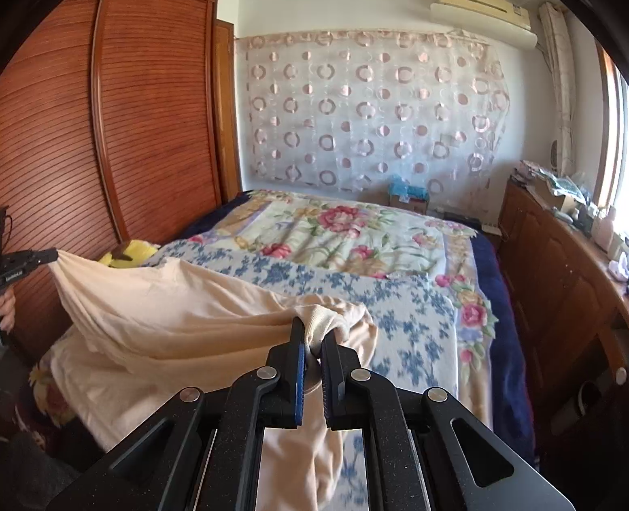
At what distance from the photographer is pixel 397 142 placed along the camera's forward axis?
176.2 cm

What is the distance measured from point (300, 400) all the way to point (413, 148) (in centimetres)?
205.6

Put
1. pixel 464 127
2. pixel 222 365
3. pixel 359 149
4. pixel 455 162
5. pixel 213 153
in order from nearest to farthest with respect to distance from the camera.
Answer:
pixel 222 365 → pixel 213 153 → pixel 464 127 → pixel 455 162 → pixel 359 149

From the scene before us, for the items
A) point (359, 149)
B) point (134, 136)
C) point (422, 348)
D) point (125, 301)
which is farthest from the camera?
point (359, 149)

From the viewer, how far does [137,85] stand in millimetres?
664

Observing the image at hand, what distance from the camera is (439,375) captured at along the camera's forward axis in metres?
0.28

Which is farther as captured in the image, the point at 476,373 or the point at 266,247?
the point at 266,247

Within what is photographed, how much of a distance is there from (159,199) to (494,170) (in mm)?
2276

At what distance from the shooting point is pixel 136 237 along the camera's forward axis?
900mm

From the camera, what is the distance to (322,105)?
177.7 cm

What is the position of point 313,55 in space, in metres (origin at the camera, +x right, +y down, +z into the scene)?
(-0.003, -1.629, 1.551)

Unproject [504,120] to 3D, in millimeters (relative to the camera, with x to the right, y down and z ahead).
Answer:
(1469, -1046, 1298)

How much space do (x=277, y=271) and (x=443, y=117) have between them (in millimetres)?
1824

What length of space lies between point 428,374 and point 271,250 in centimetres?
83.8

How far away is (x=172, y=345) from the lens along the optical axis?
13.5cm

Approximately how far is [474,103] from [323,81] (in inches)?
47.63

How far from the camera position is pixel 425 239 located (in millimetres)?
1122

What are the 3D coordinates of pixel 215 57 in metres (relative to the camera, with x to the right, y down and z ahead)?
(-0.546, -1.107, 0.983)

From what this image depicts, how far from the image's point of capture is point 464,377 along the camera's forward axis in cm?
52.1

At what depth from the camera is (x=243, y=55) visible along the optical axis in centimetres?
167.0

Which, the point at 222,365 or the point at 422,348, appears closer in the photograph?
the point at 222,365

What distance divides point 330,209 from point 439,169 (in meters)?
1.07

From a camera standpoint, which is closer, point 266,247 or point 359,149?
point 266,247
